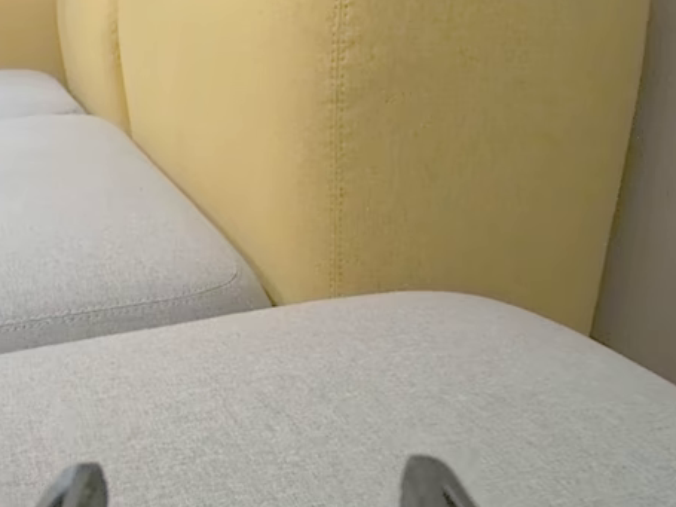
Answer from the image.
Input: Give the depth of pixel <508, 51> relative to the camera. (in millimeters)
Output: approx. 640 mm
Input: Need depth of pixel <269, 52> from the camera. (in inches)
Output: approx. 27.0 in
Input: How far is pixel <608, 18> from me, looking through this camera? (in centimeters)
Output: approx. 66.8 cm
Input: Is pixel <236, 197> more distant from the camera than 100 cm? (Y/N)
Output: N
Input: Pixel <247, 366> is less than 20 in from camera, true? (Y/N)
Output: Y
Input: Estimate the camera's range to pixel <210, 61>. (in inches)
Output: approx. 34.3 in
